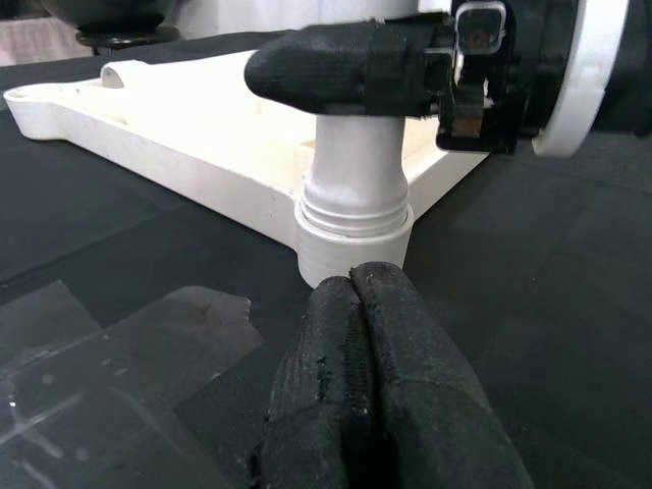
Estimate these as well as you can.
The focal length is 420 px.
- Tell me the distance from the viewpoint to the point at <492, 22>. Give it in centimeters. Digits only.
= 10.7
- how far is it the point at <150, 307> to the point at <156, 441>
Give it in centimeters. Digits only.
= 6.5
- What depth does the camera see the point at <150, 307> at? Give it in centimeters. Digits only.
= 17.6
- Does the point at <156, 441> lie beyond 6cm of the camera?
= yes
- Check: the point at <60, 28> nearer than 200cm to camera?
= yes
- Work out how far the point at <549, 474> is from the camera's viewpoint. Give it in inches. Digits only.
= 4.8
